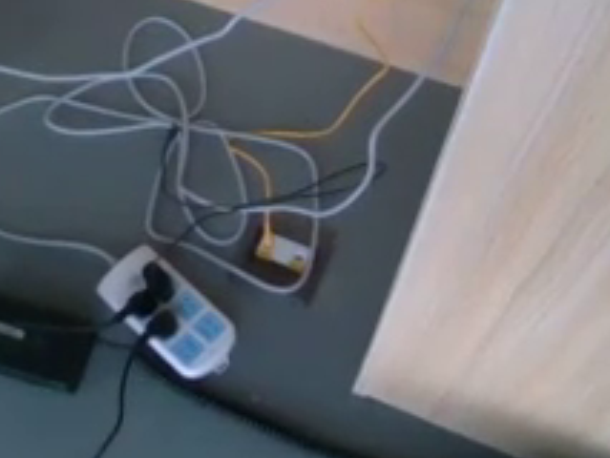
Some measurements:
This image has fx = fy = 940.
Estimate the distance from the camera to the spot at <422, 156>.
1.186 m
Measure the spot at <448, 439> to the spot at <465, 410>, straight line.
0.119 m
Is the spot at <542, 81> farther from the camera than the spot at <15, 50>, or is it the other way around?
The spot at <15, 50>
